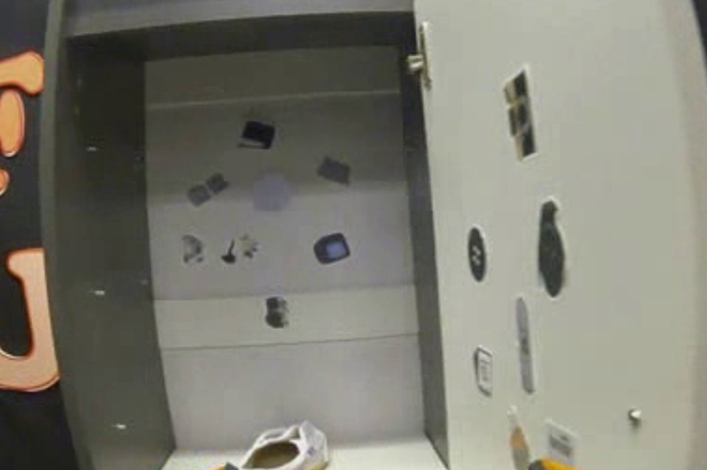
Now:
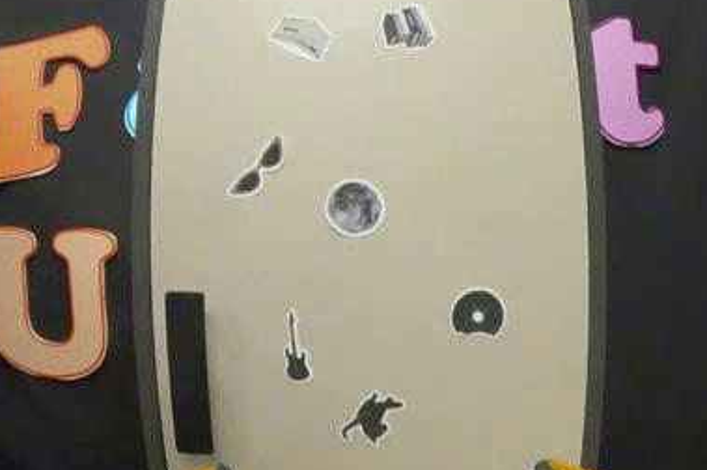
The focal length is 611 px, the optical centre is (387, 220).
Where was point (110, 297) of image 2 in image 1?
[64, 312]
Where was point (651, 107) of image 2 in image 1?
hidden
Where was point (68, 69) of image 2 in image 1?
[10, 96]
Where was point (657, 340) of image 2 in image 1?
hidden
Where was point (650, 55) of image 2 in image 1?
hidden
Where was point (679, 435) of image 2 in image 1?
hidden
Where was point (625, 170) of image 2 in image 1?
hidden
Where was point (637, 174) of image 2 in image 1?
hidden
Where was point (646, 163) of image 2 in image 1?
hidden
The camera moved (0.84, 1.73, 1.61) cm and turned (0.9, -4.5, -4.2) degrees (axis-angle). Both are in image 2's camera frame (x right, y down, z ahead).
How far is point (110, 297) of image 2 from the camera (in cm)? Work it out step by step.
In image 1: (64, 312)
Lens distortion: too large to triangulate
Depth: about 99.1 cm
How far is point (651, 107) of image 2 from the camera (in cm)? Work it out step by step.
In image 1: hidden, so can't triangulate
Depth: about 109.6 cm
